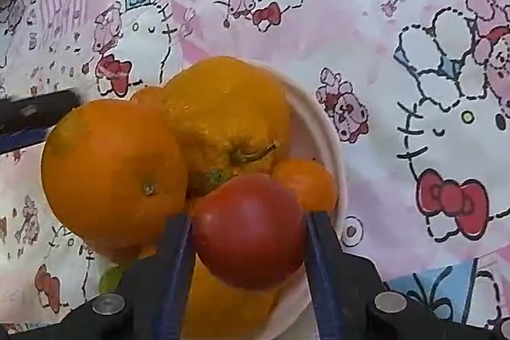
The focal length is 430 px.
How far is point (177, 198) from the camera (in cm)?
18.8
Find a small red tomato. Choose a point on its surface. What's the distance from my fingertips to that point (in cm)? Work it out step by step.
Where the fingertips would meet: pixel (252, 233), depth ≈ 12.9 cm
Small red tomato: pixel (248, 226), depth ≈ 10.8 cm
Ahead = object depth − fingertip depth = 10.8 − 12.9 = -2.1 cm
Right of the fingertips ≈ -0.1 cm
Down from the fingertips ≈ -0.8 cm
Total distance = √(ahead² + right² + down²) = √((-2.1)² + (-0.1)² + (-0.8)²) = 2.2 cm
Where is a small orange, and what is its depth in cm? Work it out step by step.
Location: (313, 186)
Edges: (285, 160), (333, 207)
Apparent size = √((333 − 285)² + (207 − 160)²) = 67 px
Real size ≈ 3.4 cm
Distance = focal length × real size / apparent size = 430 × 3.4 / 67 = 21.8 cm
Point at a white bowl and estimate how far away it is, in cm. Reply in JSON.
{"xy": [313, 139], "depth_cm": 24.6}
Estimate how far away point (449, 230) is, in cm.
20.3
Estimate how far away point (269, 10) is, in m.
0.308
